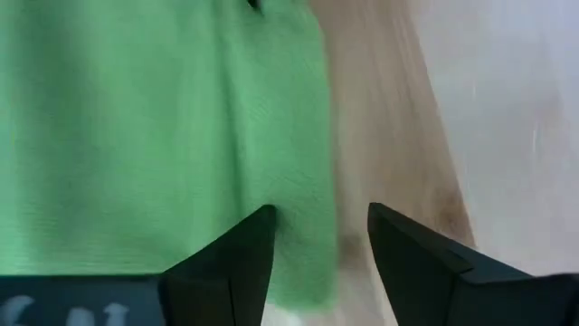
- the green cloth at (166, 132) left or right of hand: Left.
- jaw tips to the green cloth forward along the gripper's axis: 1.2 in.
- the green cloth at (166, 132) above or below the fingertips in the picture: Above.
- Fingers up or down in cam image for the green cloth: Up.
